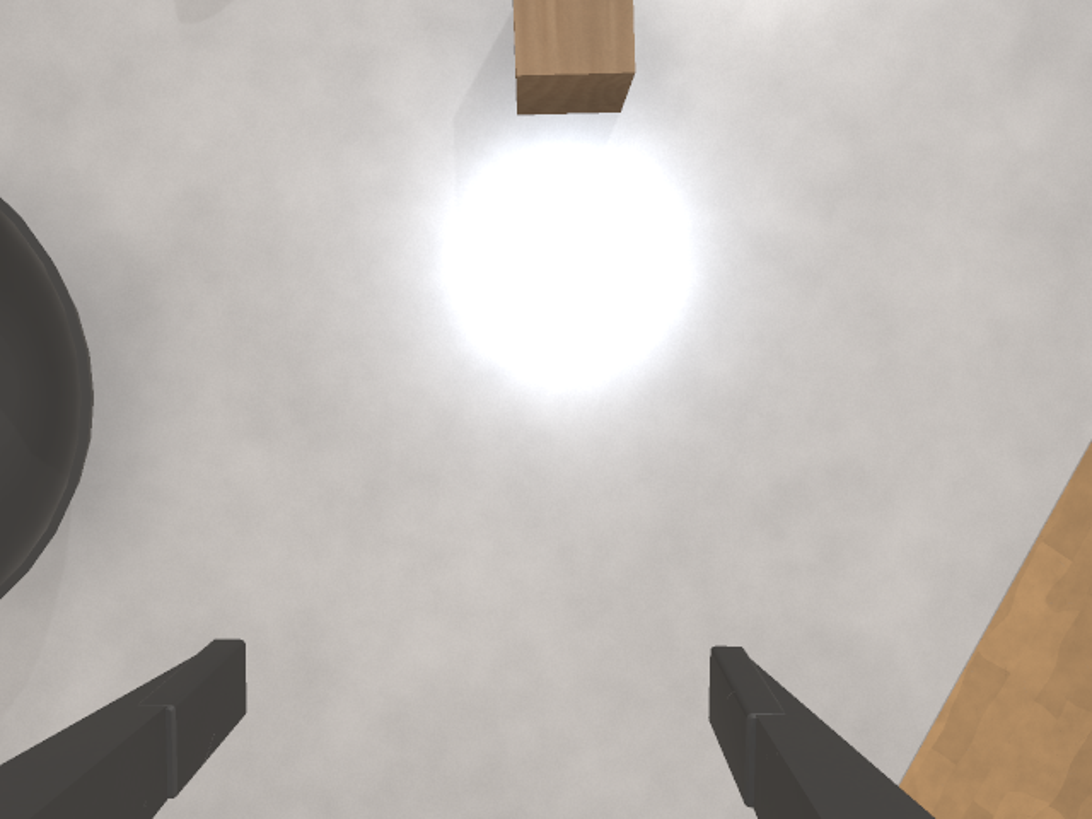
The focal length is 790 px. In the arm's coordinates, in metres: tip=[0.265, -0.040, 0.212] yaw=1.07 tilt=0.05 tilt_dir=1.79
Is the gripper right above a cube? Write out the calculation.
Cube: at (574, 55)
Where the gripper would land: (500, 530)
Error right in the image ≈ 0.024 m
Error up in the image ≈ 0.162 m
Image right, in the arm's axes = (cos(yaw), sin(yaw)) = (cos(1.07), sin(1.07)) = (0.480, 0.877)
Image up, in the arm's axes = (-sin(yaw), cos(yaw)) = (-0.877, 0.480)
Move = error right × image right + error up × image up = 0.024 × (0.480, 0.877) + 0.162 × (-0.877, 0.480) = (-0.131, 0.099) m
Goal = tip + move = (0.265, -0.040) + (-0.131, 0.099) = (0.134, 0.059) m
Distance to move = √((-0.131)² + 0.099²) = 0.164 m
Lined up (within 0.02 m)? 0.164 ≥ 0.02, so no
